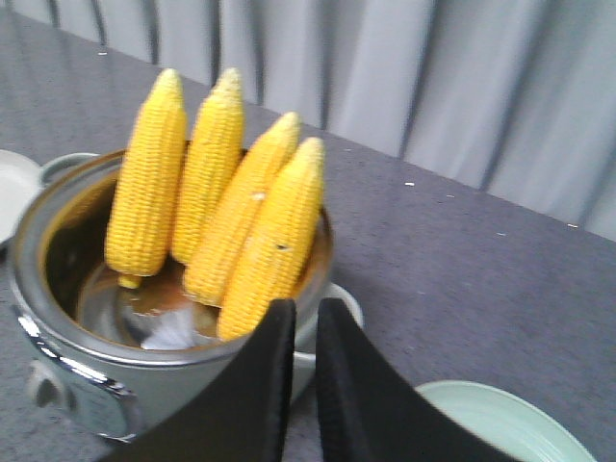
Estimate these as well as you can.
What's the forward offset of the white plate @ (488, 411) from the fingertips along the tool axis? 21.3 centimeters.
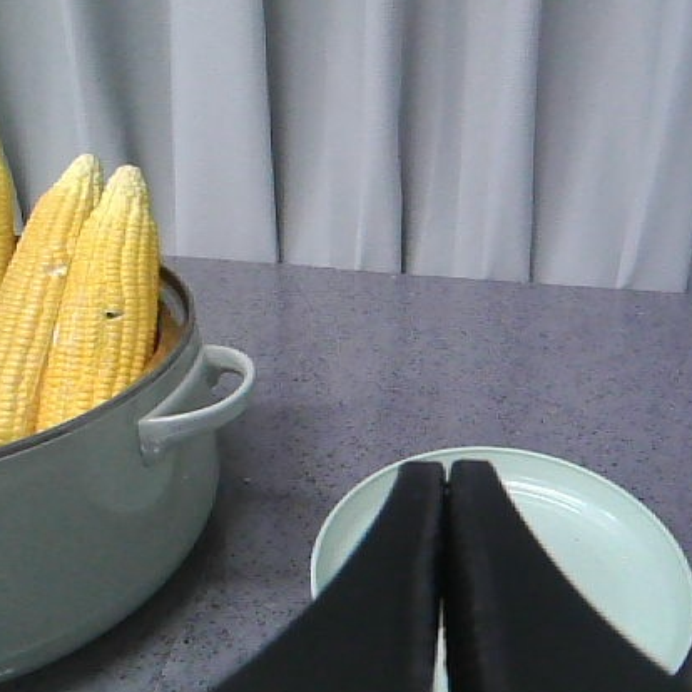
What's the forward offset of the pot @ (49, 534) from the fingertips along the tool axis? 19.2 centimeters.
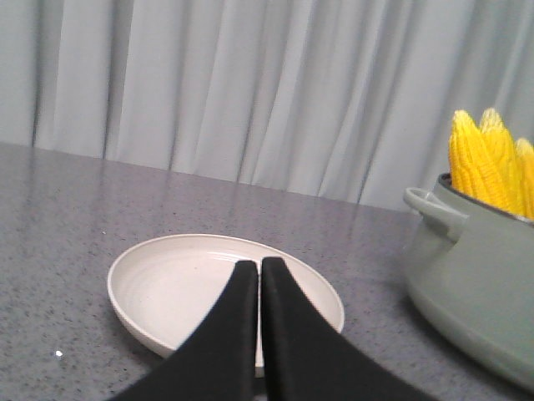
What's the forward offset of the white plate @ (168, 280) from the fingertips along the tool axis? 21.5 centimeters.
